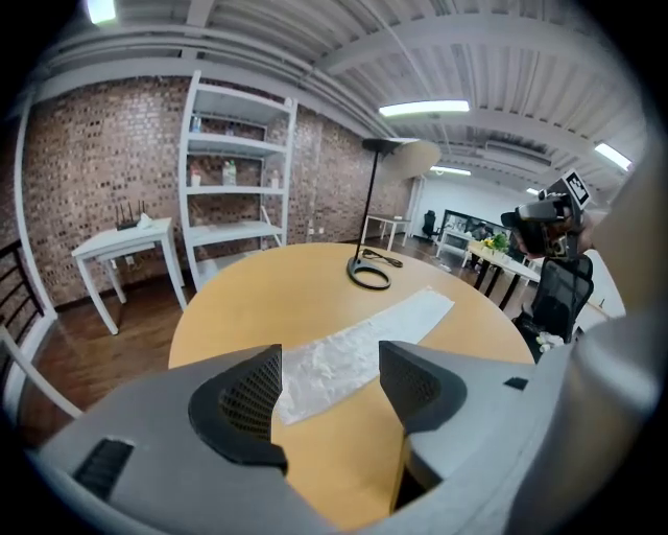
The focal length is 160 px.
which is nearer, the bag @ (355,344) or the surface at (444,199)
bag @ (355,344)
Looking at this photo, would you say the surface at (468,208) is nearer to the camera than the surface at (378,390)? Answer yes or no.
No
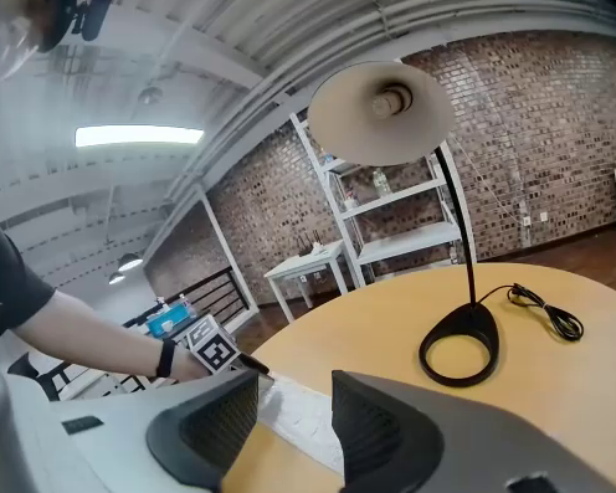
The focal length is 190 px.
which is nearer, the surface at (158,237) or the bag @ (311,425)
bag @ (311,425)
Looking at this photo, would you say the surface at (441,319) is nearer to the camera than the surface at (432,134)? Answer yes or no.
No
